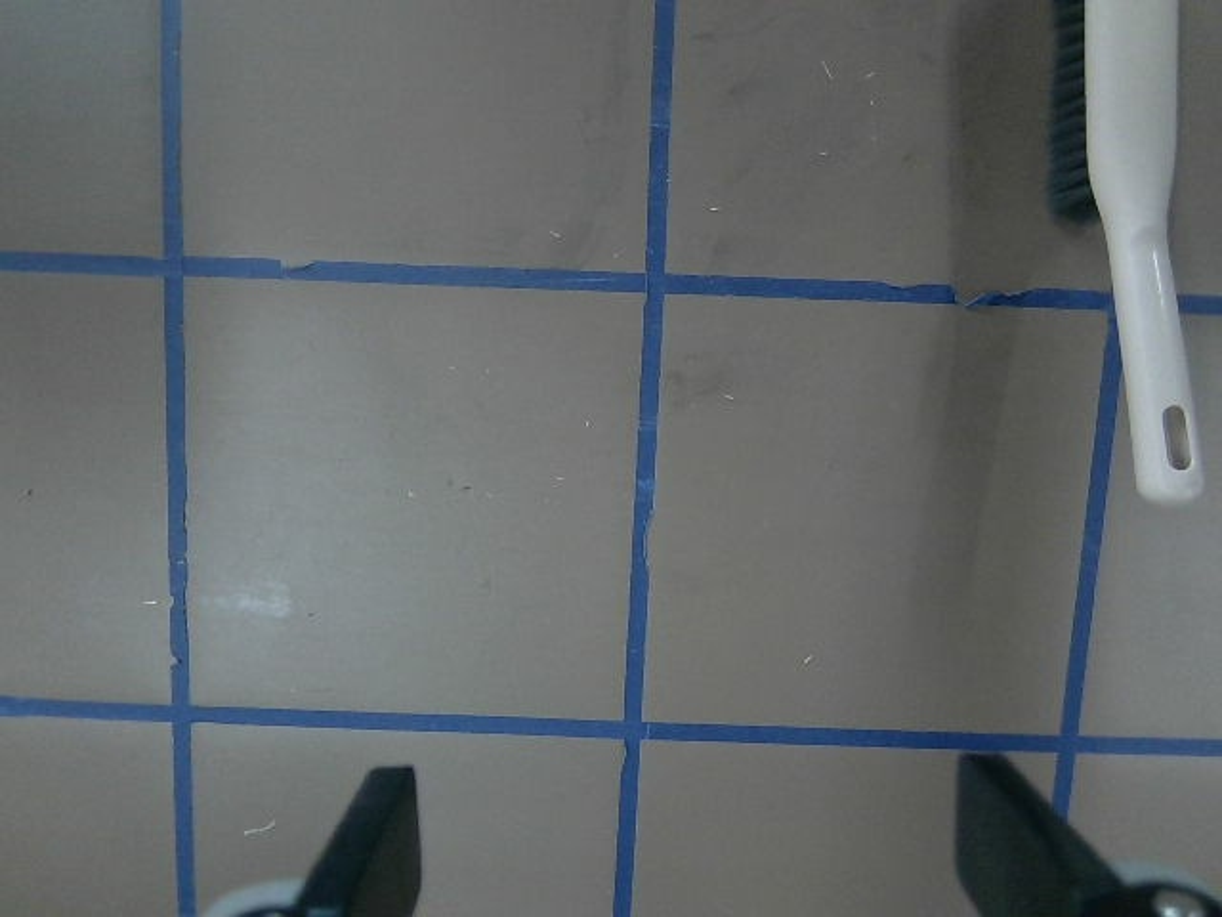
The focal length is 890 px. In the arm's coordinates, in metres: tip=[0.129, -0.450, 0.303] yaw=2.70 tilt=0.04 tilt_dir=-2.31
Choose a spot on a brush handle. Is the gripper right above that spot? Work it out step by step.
Brush handle: at (1131, 33)
Going straight down, the gripper lands at: (636, 534)
Gap right in the image ≈ 0.218 m
Gap up in the image ≈ 0.225 m
Image right, in the arm's axes = (cos(yaw), sin(yaw)) = (cos(2.70), sin(2.70)) = (-0.904, 0.427)
Image up, in the arm's axes = (-sin(yaw), cos(yaw)) = (-0.427, -0.904)
Move = gap right × image right + gap up × image up = 0.218 × (-0.904, 0.427) + 0.225 × (-0.427, -0.904) = (-0.293, -0.110) m
Target = tip + move = (0.129, -0.450) + (-0.293, -0.110) = (-0.164, -0.560) m
Distance to move = √((-0.293)² + (-0.110)²) = 0.313 m
Lined up (within 0.02 m)? 0.313 ≥ 0.02, so no
